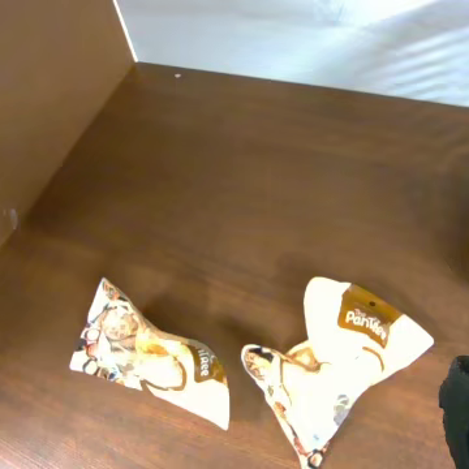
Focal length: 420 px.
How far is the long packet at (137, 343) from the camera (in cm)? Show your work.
Real size ≈ 18.1 cm
Opposite edges: (86, 323), (226, 378)
Size in the image = sqrt((226 - 86)^2 + (378 - 323)^2) = 150 px
Distance = focal length * real size / size in the image = 420 * 18.1 / 150 = 50.7 cm
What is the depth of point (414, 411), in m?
0.463
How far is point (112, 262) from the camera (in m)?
0.621
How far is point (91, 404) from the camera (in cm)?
51.6
